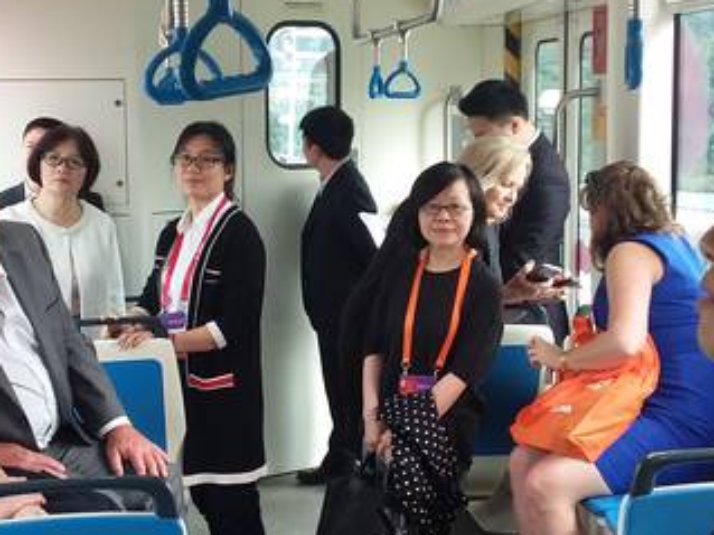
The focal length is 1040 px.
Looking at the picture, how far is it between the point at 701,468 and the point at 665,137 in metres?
1.67

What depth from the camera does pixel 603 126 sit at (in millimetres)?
4380

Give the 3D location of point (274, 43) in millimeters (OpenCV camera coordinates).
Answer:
(-400, -1079, 4991)

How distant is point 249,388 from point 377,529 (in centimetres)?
73

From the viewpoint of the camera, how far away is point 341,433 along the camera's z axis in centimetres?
379

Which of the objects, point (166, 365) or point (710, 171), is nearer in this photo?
point (166, 365)

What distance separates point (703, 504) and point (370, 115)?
3325 millimetres

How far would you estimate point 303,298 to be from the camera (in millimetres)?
4638

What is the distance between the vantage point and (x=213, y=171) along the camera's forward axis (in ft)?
12.0

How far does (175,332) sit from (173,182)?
1.43m

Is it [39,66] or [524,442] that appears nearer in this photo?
[524,442]

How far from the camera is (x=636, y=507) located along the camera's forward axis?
7.25 ft

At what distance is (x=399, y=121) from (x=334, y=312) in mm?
1479

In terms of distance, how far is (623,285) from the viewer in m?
2.86

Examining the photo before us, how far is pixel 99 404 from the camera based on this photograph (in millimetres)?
2603

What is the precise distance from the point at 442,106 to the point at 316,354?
1.50m

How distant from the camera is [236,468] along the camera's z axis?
350 cm

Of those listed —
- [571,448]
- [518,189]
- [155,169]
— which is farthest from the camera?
[155,169]

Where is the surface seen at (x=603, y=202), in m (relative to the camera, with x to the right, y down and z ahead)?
(0.68, -0.18, 2.95)

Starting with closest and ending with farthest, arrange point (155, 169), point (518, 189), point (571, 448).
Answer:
1. point (571, 448)
2. point (518, 189)
3. point (155, 169)

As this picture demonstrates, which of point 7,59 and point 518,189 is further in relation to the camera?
point 7,59

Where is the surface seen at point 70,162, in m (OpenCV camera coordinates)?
(-1.13, -0.42, 4.04)

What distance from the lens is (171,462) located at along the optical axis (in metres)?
2.72
